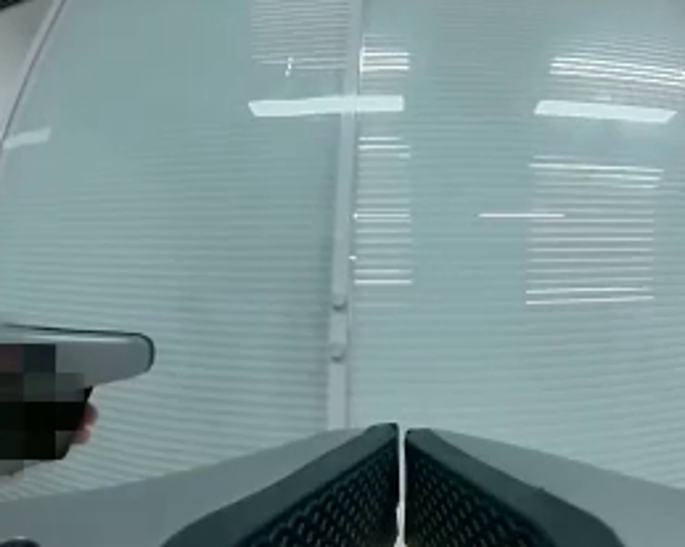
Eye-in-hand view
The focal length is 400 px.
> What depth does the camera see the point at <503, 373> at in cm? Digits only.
74.1
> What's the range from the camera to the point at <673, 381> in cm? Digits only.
67.9
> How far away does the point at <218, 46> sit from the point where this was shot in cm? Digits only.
96.6
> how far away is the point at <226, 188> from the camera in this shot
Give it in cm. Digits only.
88.5
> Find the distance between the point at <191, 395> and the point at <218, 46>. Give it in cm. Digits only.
86.7
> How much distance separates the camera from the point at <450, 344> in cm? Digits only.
76.6
